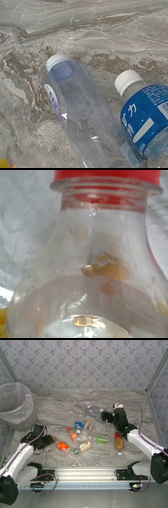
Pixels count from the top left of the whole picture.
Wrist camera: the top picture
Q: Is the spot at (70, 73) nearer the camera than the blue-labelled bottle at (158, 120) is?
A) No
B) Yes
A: A
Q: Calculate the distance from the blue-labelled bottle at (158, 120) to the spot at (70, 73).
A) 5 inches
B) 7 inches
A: A
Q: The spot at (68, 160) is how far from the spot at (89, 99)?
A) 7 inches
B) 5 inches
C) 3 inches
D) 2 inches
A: C
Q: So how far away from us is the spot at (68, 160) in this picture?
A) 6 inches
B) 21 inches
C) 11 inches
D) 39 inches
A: C
